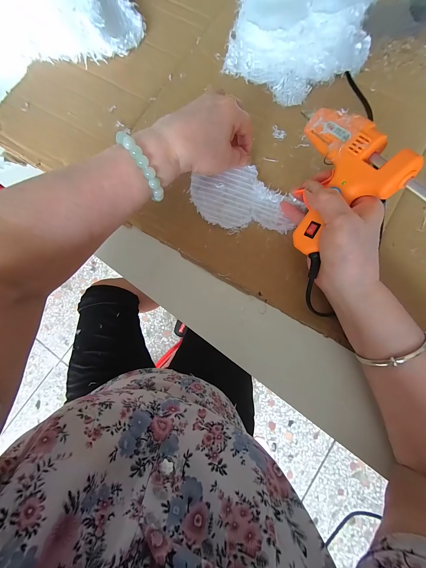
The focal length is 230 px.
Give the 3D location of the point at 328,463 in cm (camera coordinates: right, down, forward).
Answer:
(47.3, 73.3, 92.0)

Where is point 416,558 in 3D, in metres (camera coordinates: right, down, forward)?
(0.136, 0.184, 0.151)

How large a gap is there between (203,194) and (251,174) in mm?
66

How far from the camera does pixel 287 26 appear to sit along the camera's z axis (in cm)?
27.5

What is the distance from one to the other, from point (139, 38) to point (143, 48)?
0.01 m

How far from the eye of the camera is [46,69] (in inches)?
13.14

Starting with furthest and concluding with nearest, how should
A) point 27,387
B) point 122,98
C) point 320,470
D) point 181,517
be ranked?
point 27,387
point 320,470
point 122,98
point 181,517

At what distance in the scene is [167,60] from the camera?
1.092 ft

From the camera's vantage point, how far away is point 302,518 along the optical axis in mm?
192

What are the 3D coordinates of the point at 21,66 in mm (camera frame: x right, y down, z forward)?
(-297, -337, 349)

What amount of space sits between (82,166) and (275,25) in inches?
11.99

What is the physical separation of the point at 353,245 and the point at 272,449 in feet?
3.41

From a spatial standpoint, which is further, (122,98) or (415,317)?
(122,98)

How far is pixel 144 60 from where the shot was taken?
33.5cm

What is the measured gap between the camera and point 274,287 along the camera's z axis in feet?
0.87

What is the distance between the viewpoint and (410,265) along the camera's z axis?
26.3 cm

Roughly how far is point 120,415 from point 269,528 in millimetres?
148

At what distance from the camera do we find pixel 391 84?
1.027 feet

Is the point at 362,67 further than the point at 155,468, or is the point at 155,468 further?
the point at 362,67

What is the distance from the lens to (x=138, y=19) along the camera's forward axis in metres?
0.33

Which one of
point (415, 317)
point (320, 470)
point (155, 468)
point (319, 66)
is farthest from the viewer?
point (320, 470)

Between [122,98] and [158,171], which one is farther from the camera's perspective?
[122,98]

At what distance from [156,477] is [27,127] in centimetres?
45.7
